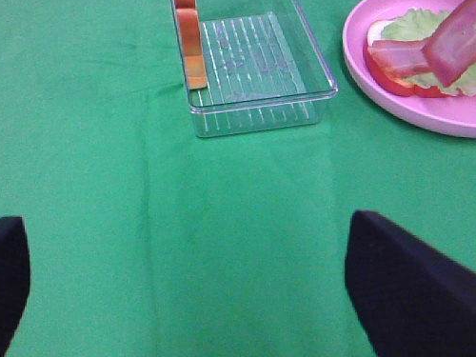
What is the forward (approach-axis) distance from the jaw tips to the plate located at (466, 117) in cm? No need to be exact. About 31cm
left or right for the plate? Right
